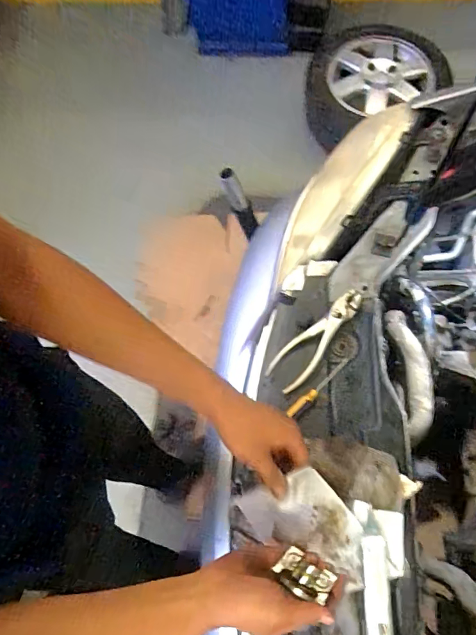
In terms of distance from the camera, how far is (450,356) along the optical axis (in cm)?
81.4

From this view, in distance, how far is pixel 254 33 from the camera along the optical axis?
6.412 feet

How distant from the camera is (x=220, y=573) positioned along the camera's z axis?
417 millimetres

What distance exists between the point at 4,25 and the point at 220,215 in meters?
0.865

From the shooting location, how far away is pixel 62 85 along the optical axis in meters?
1.860

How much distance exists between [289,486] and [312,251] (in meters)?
0.433

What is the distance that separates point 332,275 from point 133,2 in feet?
5.537

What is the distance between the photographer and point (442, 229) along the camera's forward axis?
3.242 feet

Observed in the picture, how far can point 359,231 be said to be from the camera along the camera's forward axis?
0.752m

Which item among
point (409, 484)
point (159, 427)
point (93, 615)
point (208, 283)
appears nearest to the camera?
point (93, 615)

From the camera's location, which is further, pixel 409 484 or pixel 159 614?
pixel 409 484

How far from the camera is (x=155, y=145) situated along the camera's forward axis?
1985 millimetres

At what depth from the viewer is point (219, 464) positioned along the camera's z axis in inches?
55.20

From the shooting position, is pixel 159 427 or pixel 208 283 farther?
pixel 208 283

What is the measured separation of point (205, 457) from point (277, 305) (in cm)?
83.2

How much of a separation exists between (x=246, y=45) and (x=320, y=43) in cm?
31.8

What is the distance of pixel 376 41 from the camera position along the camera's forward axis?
1.949m

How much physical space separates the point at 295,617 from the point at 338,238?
58.4 centimetres

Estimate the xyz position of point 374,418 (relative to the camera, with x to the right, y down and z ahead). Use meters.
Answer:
(0.206, 0.154, 0.611)

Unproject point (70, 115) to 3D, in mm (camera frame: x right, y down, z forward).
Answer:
(-573, -702, 1906)

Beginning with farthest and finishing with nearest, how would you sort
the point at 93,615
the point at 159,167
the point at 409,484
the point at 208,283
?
the point at 159,167, the point at 208,283, the point at 409,484, the point at 93,615

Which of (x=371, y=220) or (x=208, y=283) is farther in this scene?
(x=208, y=283)

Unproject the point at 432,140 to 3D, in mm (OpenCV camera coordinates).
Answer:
(345, -298, 772)
